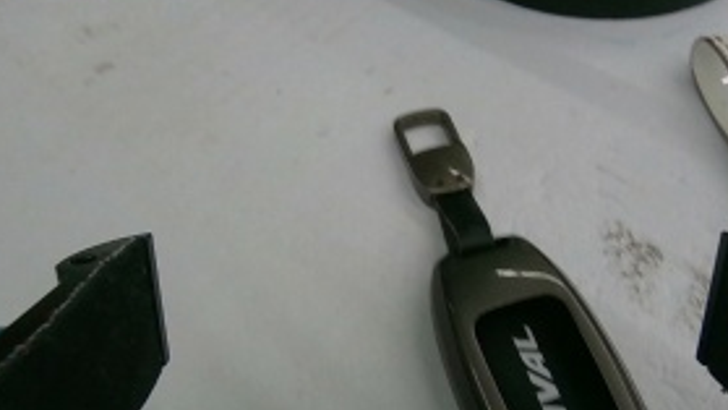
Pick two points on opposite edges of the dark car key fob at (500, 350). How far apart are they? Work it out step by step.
True span ≈ 3.9 cm
Endpoints: (449, 377), (586, 308)
Span in pixels = √((586 - 449)² + (377 - 308)²) = 153 px
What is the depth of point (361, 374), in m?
0.156
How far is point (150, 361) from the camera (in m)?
0.089
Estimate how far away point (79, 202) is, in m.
0.200
